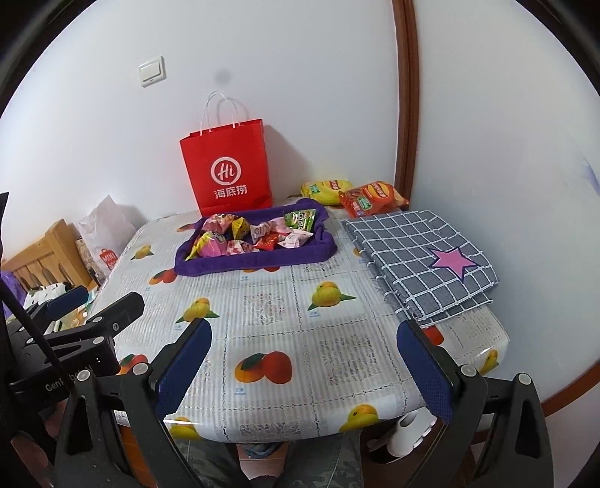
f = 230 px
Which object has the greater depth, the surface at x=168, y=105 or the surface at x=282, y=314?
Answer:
The surface at x=168, y=105
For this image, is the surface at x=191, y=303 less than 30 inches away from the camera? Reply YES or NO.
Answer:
YES
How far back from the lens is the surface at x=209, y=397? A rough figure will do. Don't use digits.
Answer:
Ten inches
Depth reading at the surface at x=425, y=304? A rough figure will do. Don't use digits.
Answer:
Thirteen inches
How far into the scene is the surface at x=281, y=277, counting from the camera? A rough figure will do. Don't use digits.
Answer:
Eighteen inches
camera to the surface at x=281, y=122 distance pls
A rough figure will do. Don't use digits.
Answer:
Twenty-five inches
